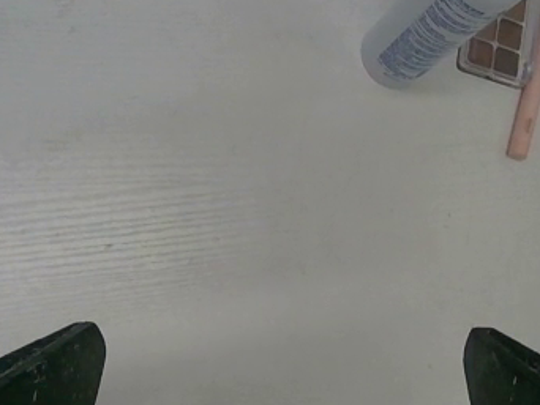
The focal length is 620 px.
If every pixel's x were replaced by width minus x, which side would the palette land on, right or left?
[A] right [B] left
[B] left
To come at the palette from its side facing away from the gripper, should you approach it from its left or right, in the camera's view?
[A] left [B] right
[B] right
